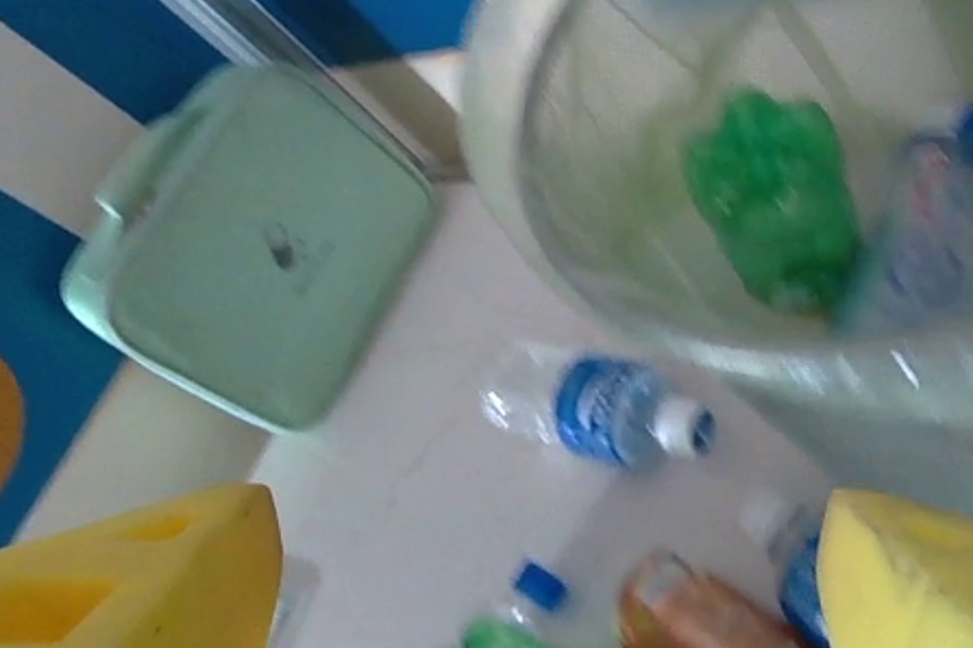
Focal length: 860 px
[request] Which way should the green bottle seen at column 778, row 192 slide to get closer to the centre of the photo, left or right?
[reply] left
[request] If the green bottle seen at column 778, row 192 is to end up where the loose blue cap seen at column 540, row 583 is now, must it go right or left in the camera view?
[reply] left
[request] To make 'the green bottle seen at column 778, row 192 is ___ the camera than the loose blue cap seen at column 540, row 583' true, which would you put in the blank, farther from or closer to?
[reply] closer to
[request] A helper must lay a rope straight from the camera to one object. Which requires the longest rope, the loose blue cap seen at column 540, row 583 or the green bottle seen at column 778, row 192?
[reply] the loose blue cap
